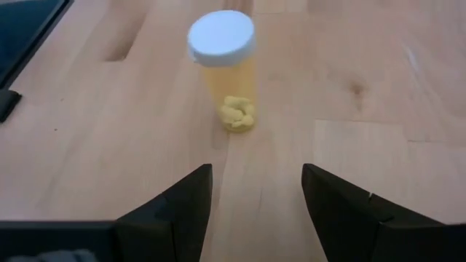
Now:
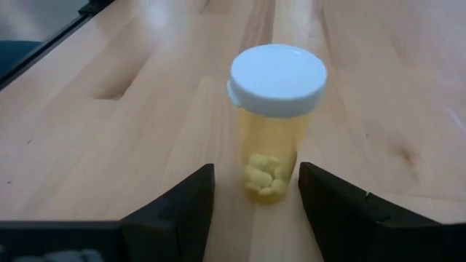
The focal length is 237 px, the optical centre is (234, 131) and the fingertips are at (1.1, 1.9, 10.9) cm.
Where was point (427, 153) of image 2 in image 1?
[376, 86]
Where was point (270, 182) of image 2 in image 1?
[241, 116]
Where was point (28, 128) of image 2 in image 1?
[59, 90]
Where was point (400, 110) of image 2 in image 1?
[360, 52]
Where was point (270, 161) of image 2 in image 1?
[242, 101]
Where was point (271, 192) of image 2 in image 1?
[242, 123]
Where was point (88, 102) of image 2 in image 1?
[99, 65]
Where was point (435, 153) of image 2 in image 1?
[382, 86]
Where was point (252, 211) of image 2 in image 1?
[227, 139]
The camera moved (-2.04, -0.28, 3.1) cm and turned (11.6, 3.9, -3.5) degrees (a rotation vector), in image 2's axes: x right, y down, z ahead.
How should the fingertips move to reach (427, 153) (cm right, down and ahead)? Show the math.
Match in image 1: (376, 86)
Lens distortion: small
Without the rotation = (376, 86) rotated by (-11.6, -3.9, 3.5) degrees = (354, 143)
Parallax in x = 354 − 427 = -73 px
Pixels from centre = 354 − 234 = 120 px
Depth = (focal length × move right − pixels from centre × move ahead) ÷ parallax = (237 × (-2.04) − 120 × 3.1) ÷ (-73) = (-483.48 − 372) ÷ (-73) = -855.48 ÷ (-73) = 11.7 cm
Right of the camera ≈ 9.7 cm
Down from the camera ≈ 1.1 cm
Offset = (right, down, depth) − fingertips = (9.7, 1.1, 11.7) − (1.1, 1.9, 10.9) = (8.6, -0.8, 0.8) cm
Would closing now pinch that exact spot? no
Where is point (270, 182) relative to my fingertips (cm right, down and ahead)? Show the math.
Match in image 1: (241, 116)
Lens distortion: small
Without the rotation = (241, 116) rotated by (-11.6, -3.9, 3.5) degrees = (224, 164)
Parallax in x = 224 − 270 = -46 px
Pixels from centre = 224 − 234 = -10 px
Depth = (focal length × move right − pixels from centre × move ahead) ÷ parallax = (237 × (-2.04) − (-10) × 3.1) ÷ (-46) = (-483.48 − (-31)) ÷ (-46) = -452.48 ÷ (-46) = 9.8 cm
Right of the camera = (x − centre x) × depth ÷ focal length = (270 − 234) × 9.8 ÷ 237 = 1.5 cm
Down from the camera = (y − centre y) × depth ÷ focal length = (182 − 131) × 9.8 ÷ 237 = 2.1 cm
Offset = (right, down, depth) − fingertips = (1.5, 2.1, 9.8) − (1.1, 1.9, 10.9) = (0.4, 0.2, -1.1) cm
Would closing now pinch that exact spot? yes
